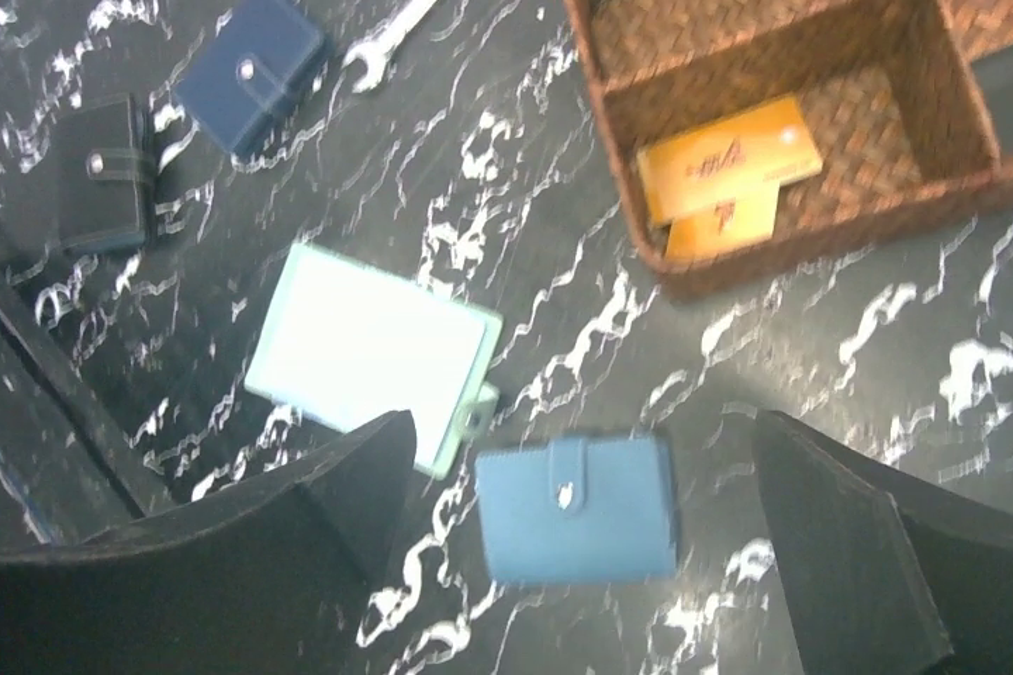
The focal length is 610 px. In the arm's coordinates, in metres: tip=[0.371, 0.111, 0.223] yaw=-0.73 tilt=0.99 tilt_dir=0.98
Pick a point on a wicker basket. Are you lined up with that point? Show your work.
Wicker basket: pixel (687, 59)
Going straight down, the gripper lands at: (661, 412)
Error right in the picture ≈ 0.023 m
Error up in the picture ≈ 0.162 m
Picture right, in the arm's axes = (cos(yaw), sin(yaw)) = (cos(-0.73), sin(-0.73)) = (0.745, -0.667)
Picture up, in the arm's axes = (-sin(yaw), cos(yaw)) = (0.667, 0.745)
Move = error right * picture right + error up * picture up = 0.023 * (0.745, -0.667) + 0.162 * (0.667, 0.745) = (0.125, 0.105) m
Goal = tip + move = (0.371, 0.111) + (0.125, 0.105) = (0.496, 0.216) m
Distance to move = sqrt(0.125^2 + 0.105^2) = 0.163 m
Lined up (within 0.02 m)? 0.163 >= 0.02, so no
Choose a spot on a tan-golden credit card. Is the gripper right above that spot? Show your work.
Tan-golden credit card: pixel (744, 153)
Going straight down, the gripper lands at: (661, 412)
Error right in the picture ≈ 0.050 m
Error up in the picture ≈ 0.140 m
Picture right, in the arm's axes = (cos(yaw), sin(yaw)) = (cos(-0.73), sin(-0.73)) = (0.745, -0.667)
Picture up, in the arm's axes = (-sin(yaw), cos(yaw)) = (0.667, 0.745)
Move = error right * picture right + error up * picture up = 0.050 * (0.745, -0.667) + 0.140 * (0.667, 0.745) = (0.131, 0.071) m
Goal = tip + move = (0.371, 0.111) + (0.131, 0.071) = (0.502, 0.182) m
Distance to move = sqrt(0.131^2 + 0.071^2) = 0.149 m
Lined up (within 0.02 m)? 0.149 >= 0.02, so no
